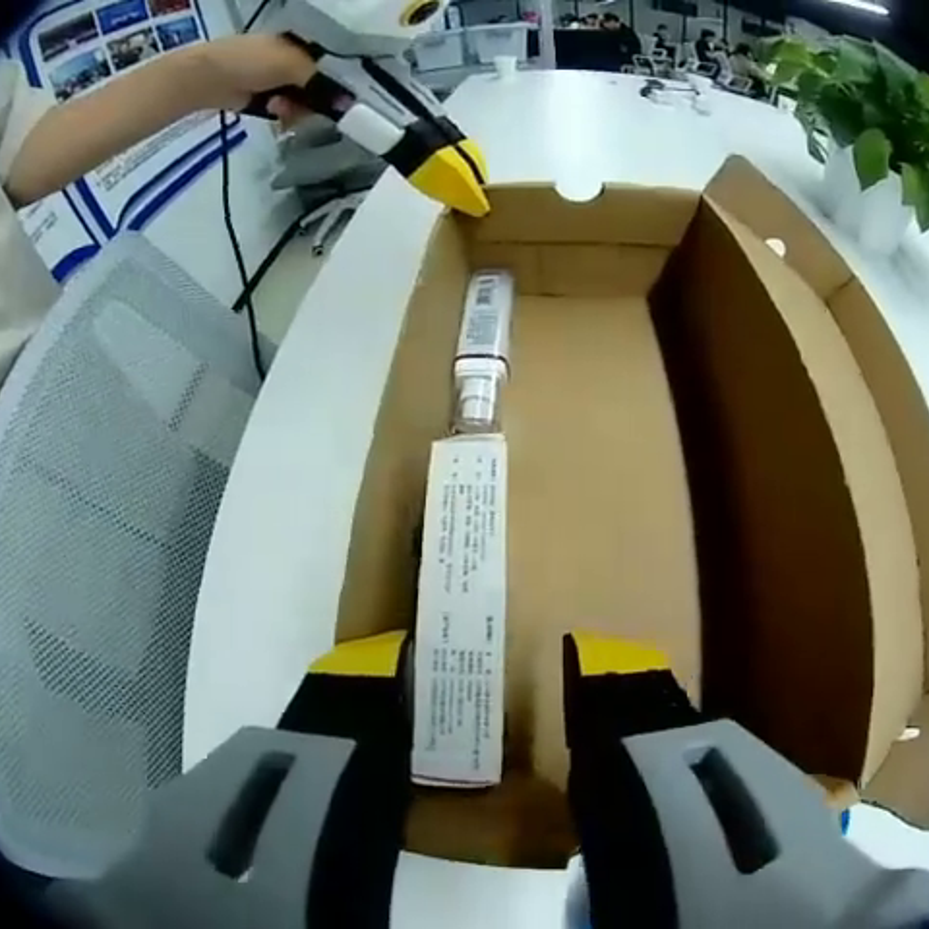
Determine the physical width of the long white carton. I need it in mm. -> 25
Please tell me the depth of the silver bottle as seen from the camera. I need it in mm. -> 210
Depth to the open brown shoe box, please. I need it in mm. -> 130
